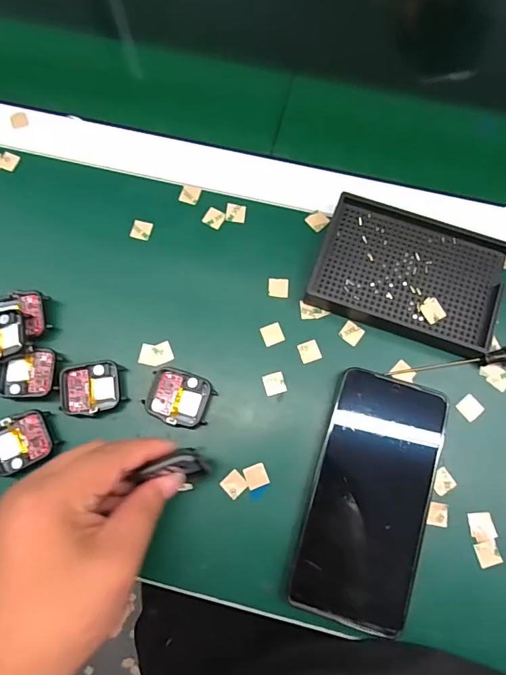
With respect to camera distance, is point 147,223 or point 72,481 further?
point 147,223

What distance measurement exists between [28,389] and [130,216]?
158mm

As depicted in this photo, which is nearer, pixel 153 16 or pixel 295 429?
pixel 295 429

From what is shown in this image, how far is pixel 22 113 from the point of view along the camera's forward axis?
383 mm

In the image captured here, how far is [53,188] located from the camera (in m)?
0.370

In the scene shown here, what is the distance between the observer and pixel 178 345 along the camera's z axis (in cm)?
33.6

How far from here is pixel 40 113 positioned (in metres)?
0.388

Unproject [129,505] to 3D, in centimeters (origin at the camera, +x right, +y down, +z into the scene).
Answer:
(-7.1, 9.6, 24.8)

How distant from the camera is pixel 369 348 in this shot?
0.333 metres

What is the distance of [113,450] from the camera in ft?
0.797

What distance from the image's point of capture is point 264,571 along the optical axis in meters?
0.291

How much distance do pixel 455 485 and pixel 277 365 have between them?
0.498 ft

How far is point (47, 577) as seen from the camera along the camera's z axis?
0.206 metres

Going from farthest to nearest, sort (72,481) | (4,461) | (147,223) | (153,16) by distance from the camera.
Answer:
(153,16) → (147,223) → (4,461) → (72,481)

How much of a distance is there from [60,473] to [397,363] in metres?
0.239

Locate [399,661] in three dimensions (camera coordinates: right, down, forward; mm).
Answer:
(90, 200, 267)

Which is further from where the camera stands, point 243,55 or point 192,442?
point 243,55

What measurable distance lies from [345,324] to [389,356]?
4.1cm

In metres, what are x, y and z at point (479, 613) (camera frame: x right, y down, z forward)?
(0.149, 0.181, 0.285)

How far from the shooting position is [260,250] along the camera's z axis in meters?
0.353

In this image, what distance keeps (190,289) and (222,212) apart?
72mm

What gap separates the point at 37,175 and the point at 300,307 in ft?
0.834

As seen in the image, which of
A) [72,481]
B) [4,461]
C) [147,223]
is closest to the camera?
[72,481]
